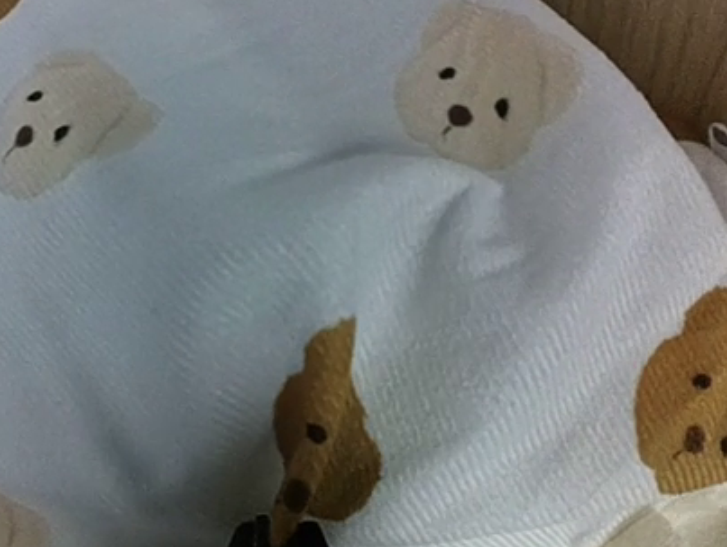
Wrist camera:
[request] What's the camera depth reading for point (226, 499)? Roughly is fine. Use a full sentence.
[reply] The estimated depth of point (226, 499) from the camera is 0.08 meters.
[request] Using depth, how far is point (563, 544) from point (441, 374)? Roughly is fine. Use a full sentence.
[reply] Measured point to point, point (563, 544) and point (441, 374) are 0.04 meters apart.
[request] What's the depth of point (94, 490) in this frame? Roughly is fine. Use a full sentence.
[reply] The estimated depth of point (94, 490) from the camera is 0.08 meters.
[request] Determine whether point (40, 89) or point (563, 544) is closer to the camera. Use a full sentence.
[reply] Checking point (40, 89) against point (563, 544), the one with less depth is point (563, 544).
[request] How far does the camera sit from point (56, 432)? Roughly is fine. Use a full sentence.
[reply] In this image, the depth of point (56, 432) is roughly 0.08 meters.
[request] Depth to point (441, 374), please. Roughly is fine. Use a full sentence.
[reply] The image puts point (441, 374) at a depth of 0.09 meters.
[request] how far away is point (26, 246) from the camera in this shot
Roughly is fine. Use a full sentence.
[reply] From the look of it, point (26, 246) is 0.09 meters from the camera.
